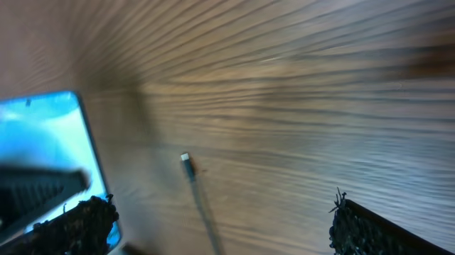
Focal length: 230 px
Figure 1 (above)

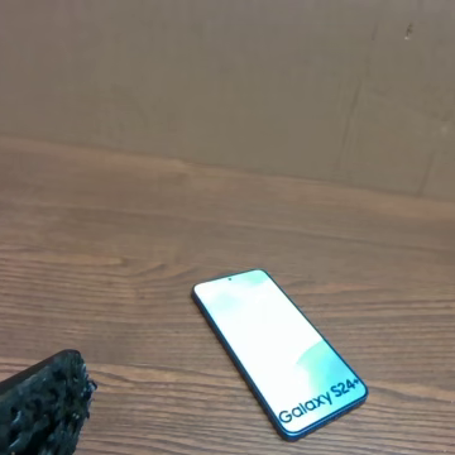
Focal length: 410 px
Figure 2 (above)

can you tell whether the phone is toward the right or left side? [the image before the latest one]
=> left
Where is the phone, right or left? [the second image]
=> right
